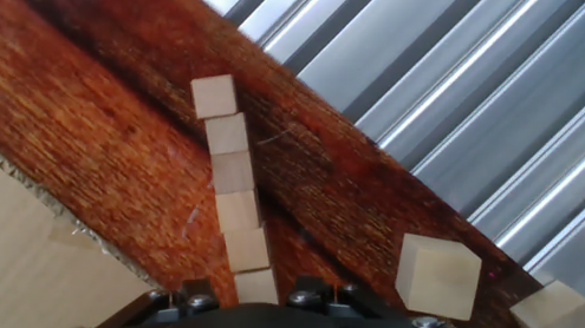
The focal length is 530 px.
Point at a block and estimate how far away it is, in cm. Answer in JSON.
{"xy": [440, 266], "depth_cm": 25.2}
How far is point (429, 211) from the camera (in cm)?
28.1
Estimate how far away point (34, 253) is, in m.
0.283
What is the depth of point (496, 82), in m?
0.276
